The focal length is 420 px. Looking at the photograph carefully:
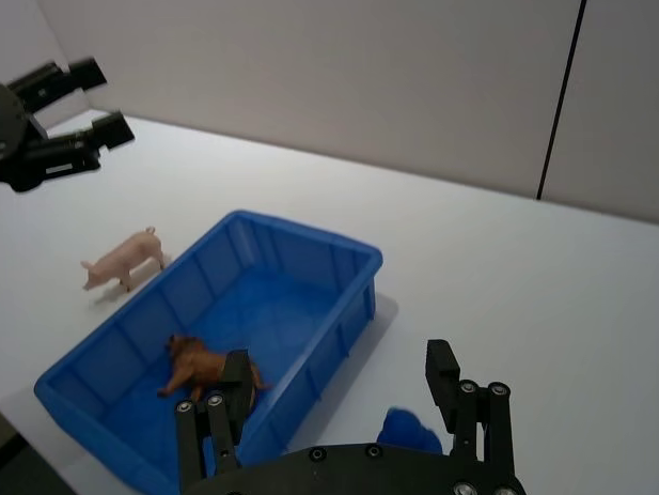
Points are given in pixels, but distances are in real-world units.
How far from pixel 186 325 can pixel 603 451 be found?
1.184 feet

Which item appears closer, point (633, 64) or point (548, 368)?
point (548, 368)

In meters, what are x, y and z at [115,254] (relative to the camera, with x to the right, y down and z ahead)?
(-0.235, 0.008, 0.459)

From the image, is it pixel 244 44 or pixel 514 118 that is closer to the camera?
pixel 514 118

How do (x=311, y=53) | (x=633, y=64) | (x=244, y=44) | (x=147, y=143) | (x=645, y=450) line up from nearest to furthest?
(x=645, y=450) → (x=633, y=64) → (x=311, y=53) → (x=244, y=44) → (x=147, y=143)

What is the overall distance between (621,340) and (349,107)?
421mm

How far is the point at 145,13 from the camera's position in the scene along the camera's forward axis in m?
0.70

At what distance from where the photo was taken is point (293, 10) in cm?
54.4

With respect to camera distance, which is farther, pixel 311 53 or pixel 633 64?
pixel 311 53

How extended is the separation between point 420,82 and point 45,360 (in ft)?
1.68

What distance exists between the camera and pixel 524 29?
412mm

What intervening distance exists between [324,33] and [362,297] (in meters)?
0.36

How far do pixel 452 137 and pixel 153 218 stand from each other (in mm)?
418

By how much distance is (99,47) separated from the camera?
2.732 feet

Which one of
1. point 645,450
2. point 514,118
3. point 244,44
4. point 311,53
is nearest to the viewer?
point 645,450

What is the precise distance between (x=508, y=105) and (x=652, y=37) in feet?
0.43

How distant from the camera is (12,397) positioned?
38.9 cm

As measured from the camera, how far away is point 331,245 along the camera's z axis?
0.39 meters

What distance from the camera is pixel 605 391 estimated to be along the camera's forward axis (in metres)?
0.32

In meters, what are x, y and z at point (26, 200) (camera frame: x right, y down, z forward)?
(-0.491, -0.076, 0.672)

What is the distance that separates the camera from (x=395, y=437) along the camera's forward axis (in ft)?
0.90

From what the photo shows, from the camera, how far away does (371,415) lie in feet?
1.09

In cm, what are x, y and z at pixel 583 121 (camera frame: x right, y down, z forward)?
(26.1, -13.0, 43.2)
